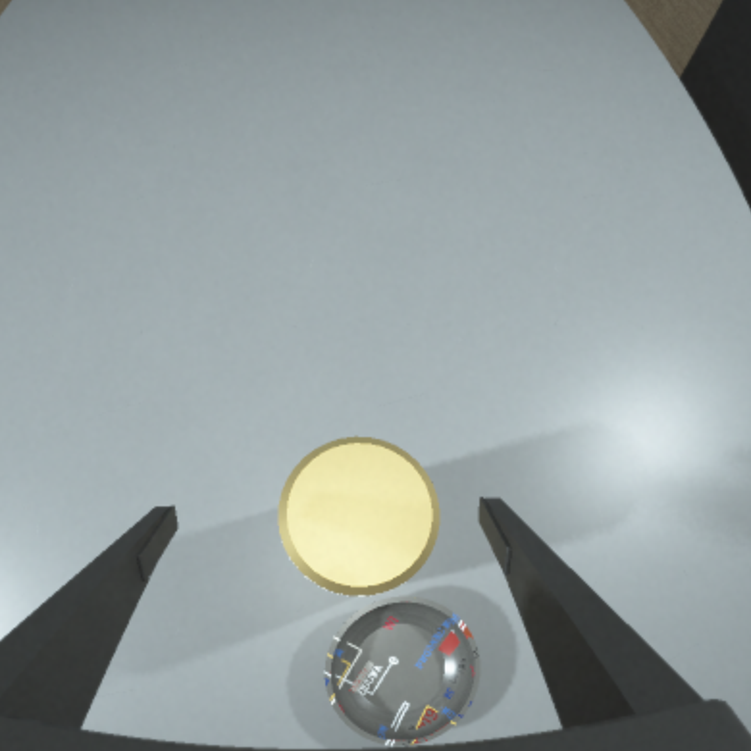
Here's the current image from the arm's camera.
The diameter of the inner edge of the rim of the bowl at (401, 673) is 8.3 centimeters.
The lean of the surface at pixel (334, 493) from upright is 90°.
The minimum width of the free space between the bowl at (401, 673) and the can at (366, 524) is 0.7 centimeters.
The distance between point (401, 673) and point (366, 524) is 14.4 centimeters.
